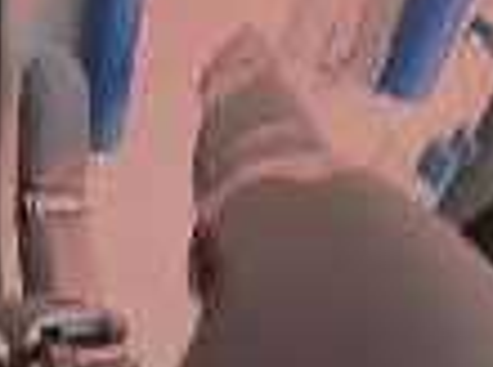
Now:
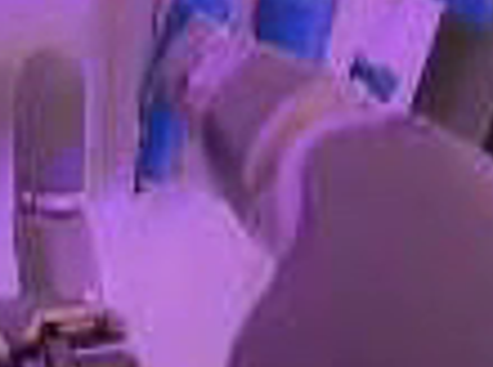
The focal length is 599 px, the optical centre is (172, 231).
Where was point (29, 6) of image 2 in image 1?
out of view
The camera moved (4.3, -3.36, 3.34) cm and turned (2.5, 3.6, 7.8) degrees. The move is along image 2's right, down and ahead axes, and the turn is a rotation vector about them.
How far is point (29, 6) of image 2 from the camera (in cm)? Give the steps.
Same point in image 1: out of view, so can't triangulate
Estimated depth ~ 13.1 cm
